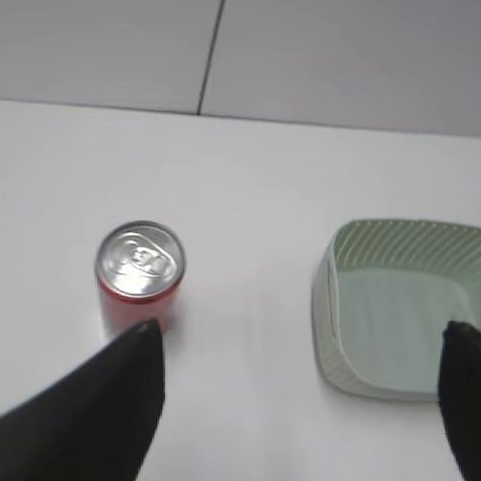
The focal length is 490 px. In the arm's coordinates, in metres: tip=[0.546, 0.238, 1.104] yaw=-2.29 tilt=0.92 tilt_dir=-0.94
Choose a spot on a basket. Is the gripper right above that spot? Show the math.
Basket: at (394, 280)
Where the gripper would land: (177, 469)
Gap right in the image ≈ 0.211 m
Gap up in the image ≈ 0.195 m
Image right, in the arm's axes = (cos(yaw), sin(yaw)) = (cos(-2.29), sin(-2.29)) = (-0.659, -0.752)
Image up, in the arm's axes = (-sin(yaw), cos(yaw)) = (0.752, -0.659)
Move = gap right × image right + gap up × image up = 0.211 × (-0.659, -0.752) + 0.195 × (0.752, -0.659) = (0.008, -0.287) m
New position = tip + move = (0.546, 0.238) + (0.008, -0.287) = (0.554, -0.049) m
Length of the move = √(0.008² + (-0.287)²) = 0.287 m
Lined up (within 0.02 m)? 0.287 ≥ 0.02, so no
